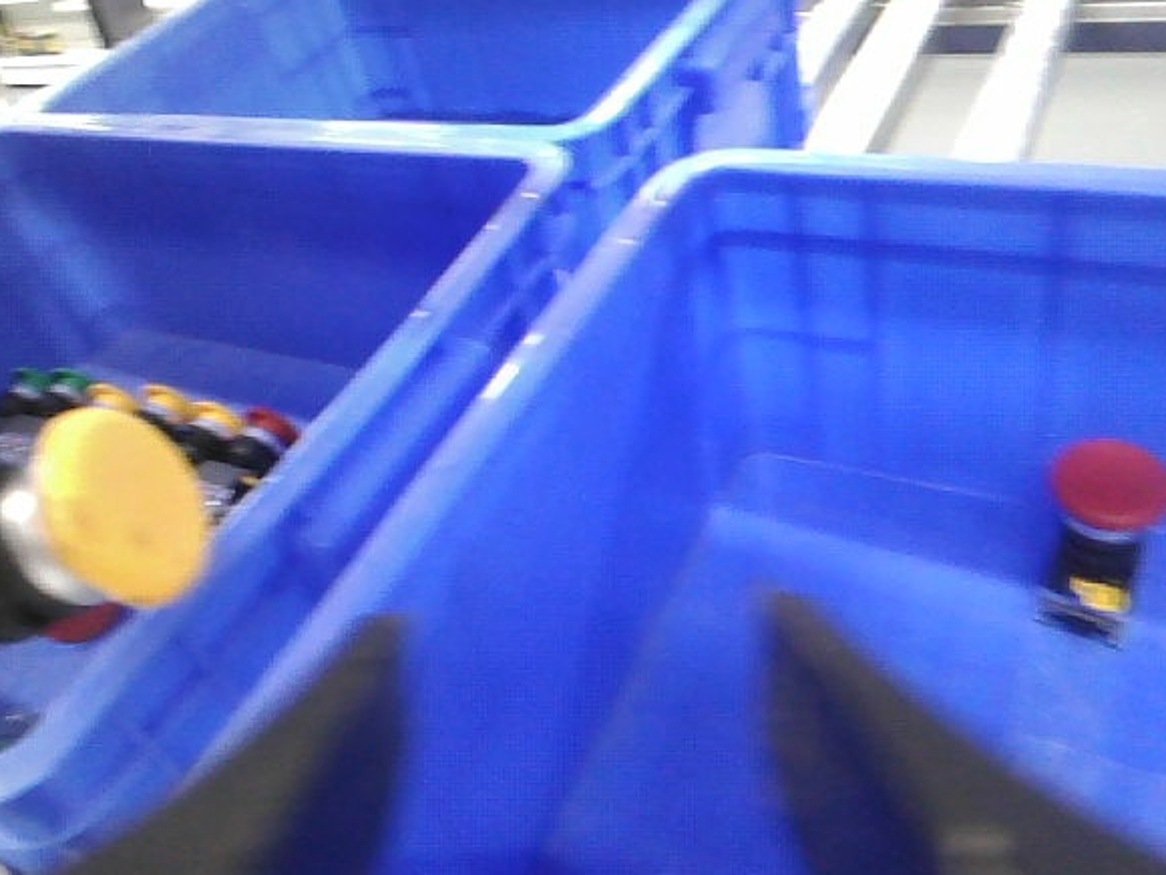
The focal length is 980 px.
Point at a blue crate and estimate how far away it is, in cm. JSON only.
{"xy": [342, 282], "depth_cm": 53.9}
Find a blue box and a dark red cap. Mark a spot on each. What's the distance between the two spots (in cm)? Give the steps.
Blue box: at (565, 25), depth ≈ 71.7 cm
Dark red cap: at (1112, 483), depth ≈ 32.6 cm
Offset in the image plane ≈ 35.4 cm
Depth offset = 71.7 - 32.6 = 39.1 cm
Straight-line distance = √(offset in the image plane² + depth offset²) = √(35.4² + 39.1²) = 52.7 cm
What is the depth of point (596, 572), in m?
0.356
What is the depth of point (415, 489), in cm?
28.2
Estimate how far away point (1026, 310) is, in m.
0.352
